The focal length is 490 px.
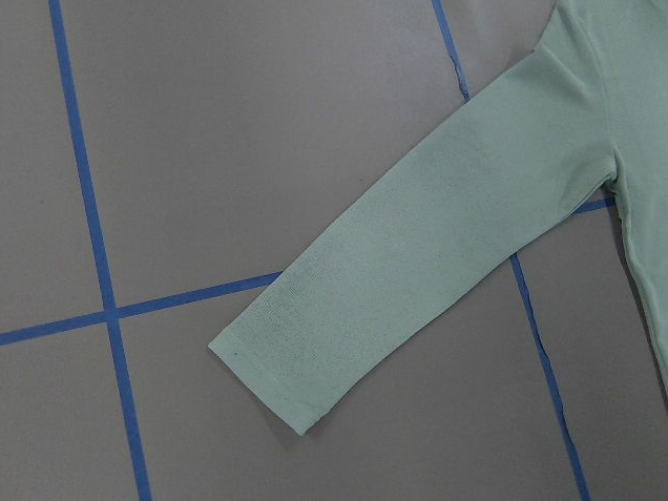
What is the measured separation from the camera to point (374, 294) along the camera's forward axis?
1.571 ft

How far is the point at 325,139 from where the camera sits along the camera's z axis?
50.2cm

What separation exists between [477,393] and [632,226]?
0.268m

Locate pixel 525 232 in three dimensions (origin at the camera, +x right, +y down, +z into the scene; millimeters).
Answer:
(206, -19, 525)

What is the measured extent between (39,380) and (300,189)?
28.5cm

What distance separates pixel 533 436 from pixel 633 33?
50.8cm

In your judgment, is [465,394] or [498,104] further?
[498,104]

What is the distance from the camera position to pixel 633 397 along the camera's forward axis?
0.515 m

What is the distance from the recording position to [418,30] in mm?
549

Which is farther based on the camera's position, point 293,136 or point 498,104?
point 498,104

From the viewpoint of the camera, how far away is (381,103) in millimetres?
522

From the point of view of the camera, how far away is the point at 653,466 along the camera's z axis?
0.504 metres

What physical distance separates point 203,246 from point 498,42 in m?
0.407

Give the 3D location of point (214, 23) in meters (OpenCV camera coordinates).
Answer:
(-0.122, -0.233, 0.502)

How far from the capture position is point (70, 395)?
412 mm

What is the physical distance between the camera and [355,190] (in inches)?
19.61

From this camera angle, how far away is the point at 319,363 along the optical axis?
45.4 centimetres

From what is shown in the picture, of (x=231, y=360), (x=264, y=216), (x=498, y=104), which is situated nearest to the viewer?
(x=231, y=360)

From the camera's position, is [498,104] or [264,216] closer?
[264,216]

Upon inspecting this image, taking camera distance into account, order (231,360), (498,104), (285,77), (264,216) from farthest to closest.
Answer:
(498,104) → (285,77) → (264,216) → (231,360)

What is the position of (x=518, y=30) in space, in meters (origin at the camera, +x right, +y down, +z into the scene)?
(0.217, -0.259, 0.576)

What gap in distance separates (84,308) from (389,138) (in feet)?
1.104

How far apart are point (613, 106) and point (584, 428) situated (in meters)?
0.371
